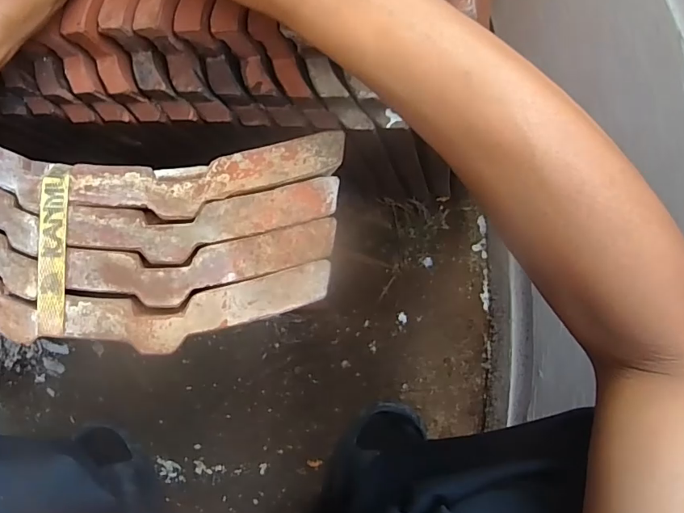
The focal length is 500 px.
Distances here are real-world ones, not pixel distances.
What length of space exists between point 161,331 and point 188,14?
7.31 inches

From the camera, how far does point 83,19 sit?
0.240 metres

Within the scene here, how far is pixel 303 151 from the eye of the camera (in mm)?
255

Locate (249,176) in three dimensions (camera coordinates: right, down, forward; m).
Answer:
(-0.047, -0.041, 0.248)

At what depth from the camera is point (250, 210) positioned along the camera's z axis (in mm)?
248

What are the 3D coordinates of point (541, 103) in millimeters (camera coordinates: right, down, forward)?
(85, -56, 186)

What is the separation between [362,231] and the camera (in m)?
0.580

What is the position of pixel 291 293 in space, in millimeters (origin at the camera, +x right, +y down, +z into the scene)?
(-25, 19, 252)

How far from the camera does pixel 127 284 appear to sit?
0.231m

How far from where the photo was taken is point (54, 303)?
0.219m

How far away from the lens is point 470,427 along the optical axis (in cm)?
61.1

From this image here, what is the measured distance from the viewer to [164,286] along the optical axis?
0.774ft

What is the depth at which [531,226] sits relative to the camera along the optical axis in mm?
203
